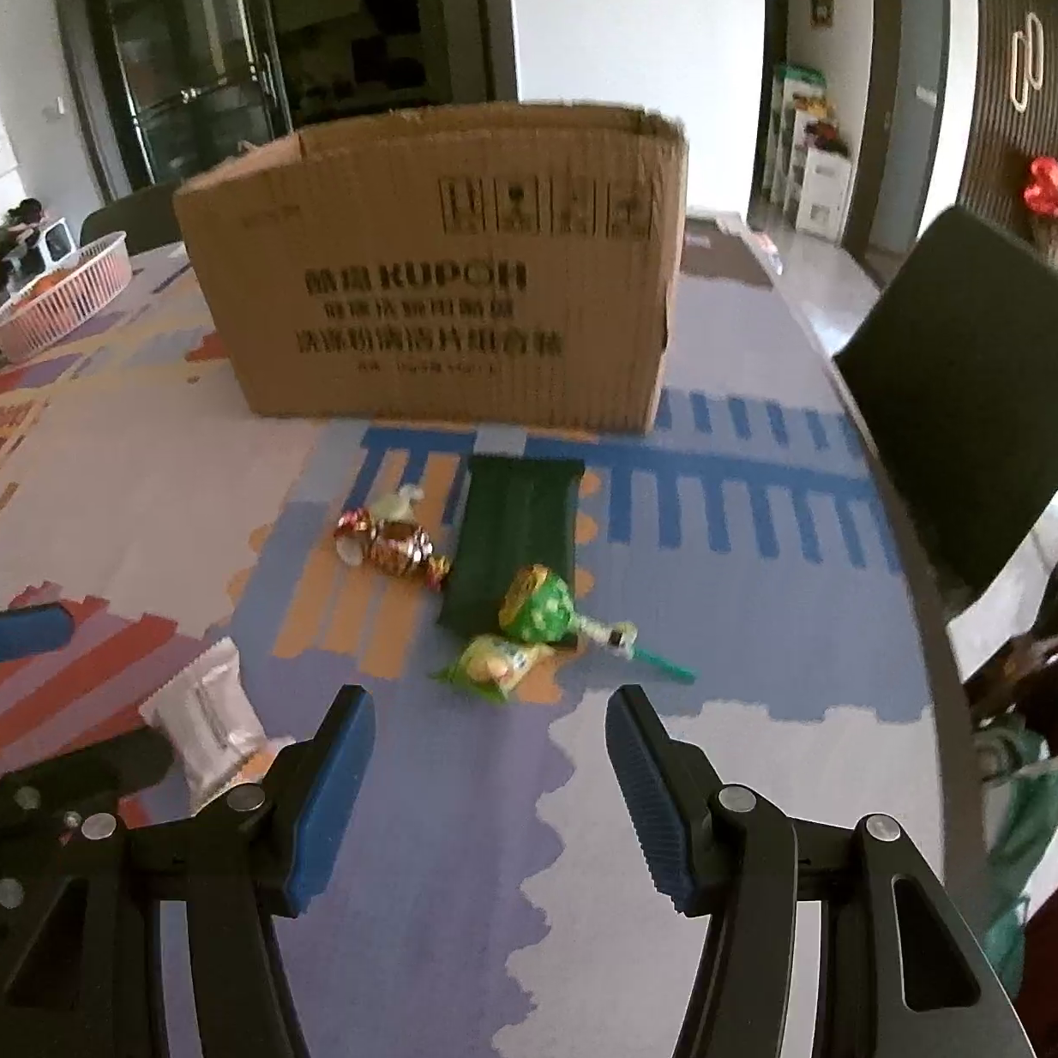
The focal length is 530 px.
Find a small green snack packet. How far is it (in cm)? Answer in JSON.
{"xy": [489, 665], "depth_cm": 17.0}
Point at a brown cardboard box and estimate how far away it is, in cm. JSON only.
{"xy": [447, 262], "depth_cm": 19.4}
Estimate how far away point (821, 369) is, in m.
0.291
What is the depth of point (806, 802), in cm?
14.6
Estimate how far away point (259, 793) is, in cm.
7.5
